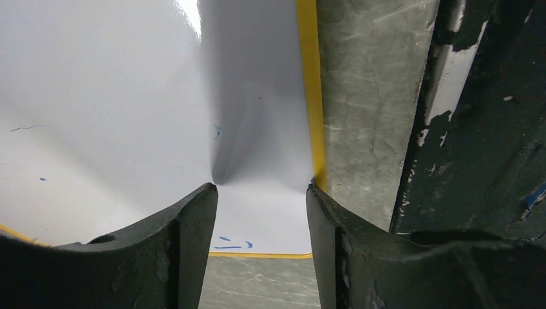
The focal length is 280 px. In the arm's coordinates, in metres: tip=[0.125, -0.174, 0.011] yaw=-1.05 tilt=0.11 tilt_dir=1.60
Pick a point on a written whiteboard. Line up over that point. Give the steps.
Written whiteboard: at (152, 99)
Going straight down, the gripper lands at: (262, 179)
Gap right in the image ≈ -0.046 m
Gap up in the image ≈ 0.050 m
Image right, in the arm's axes = (cos(yaw), sin(yaw)) = (cos(-1.05), sin(-1.05)) = (0.498, -0.867)
Image up, in the arm's axes = (-sin(yaw), cos(yaw)) = (0.867, 0.498)
Move = gap right * image right + gap up * image up = -0.046 * (0.498, -0.867) + 0.050 * (0.867, 0.498) = (0.020, 0.065) m
New position = tip + move = (0.125, -0.174) + (0.020, 0.065) = (0.145, -0.109) m
Distance to move = sqrt(0.020^2 + 0.065^2) = 0.068 m
Lined up before the move (within 0.02 m)? 0.068 >= 0.02, so no
